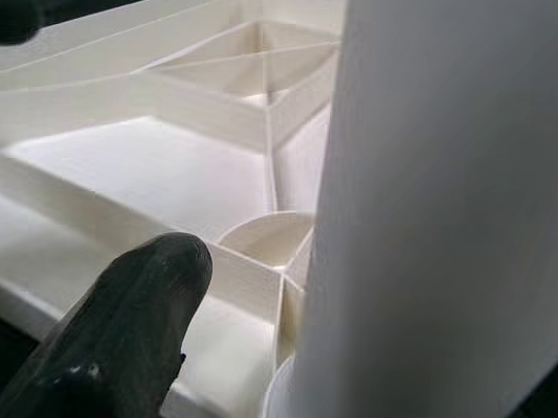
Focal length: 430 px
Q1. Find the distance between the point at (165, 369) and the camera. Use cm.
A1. I'd say 7.1 cm.

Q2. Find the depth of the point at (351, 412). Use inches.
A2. Somewhere near 2.5 in.

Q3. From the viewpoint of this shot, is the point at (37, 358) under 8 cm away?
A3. Yes

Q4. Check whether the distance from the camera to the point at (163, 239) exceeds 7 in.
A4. No

